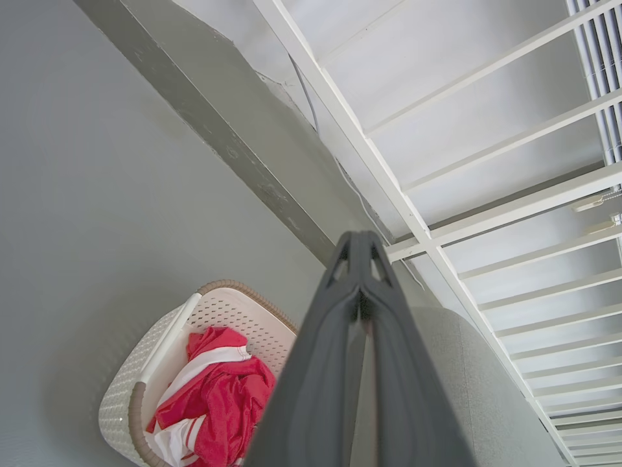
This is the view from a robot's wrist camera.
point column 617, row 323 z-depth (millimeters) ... 1017
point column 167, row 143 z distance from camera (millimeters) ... 620
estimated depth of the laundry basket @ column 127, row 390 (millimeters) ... 336
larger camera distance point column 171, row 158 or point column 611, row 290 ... point column 611, row 290
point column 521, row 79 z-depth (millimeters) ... 784
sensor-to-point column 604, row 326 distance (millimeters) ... 1040
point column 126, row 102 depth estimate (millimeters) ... 580
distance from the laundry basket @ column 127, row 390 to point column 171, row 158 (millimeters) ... 417
